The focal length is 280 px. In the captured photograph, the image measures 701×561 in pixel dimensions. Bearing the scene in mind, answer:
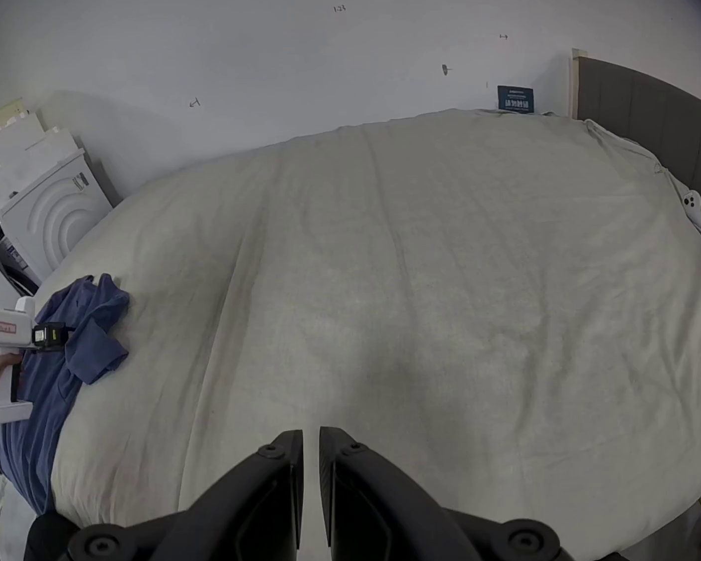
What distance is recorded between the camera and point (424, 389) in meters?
0.220

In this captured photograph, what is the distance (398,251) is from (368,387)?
0.178m

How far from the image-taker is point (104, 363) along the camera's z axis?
0.261 metres

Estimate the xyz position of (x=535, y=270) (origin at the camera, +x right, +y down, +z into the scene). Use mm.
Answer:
(221, -16, 296)

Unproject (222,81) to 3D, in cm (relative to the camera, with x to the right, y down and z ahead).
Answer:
(-46.2, -79.3, 86.0)

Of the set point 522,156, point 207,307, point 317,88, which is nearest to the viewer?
point 207,307

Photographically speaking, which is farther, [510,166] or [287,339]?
[510,166]

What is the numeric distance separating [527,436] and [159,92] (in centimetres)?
145.6

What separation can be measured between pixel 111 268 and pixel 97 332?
0.951ft

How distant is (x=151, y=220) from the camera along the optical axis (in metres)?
0.618

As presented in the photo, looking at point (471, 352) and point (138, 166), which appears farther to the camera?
point (138, 166)

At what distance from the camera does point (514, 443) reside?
0.173 metres

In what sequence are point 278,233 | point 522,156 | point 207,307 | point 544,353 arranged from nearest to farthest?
point 544,353
point 207,307
point 278,233
point 522,156

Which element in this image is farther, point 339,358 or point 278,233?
point 278,233

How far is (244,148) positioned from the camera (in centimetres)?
105.6

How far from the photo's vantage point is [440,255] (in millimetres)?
334

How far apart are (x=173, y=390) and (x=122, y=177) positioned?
1413 mm

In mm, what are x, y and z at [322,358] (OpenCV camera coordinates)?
(-25, 72, 254)

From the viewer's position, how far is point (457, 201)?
0.419 m

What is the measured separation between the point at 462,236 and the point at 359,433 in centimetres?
27.3

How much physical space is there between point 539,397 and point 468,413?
69 mm

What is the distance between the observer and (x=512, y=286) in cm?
28.5

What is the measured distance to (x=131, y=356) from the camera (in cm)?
28.3
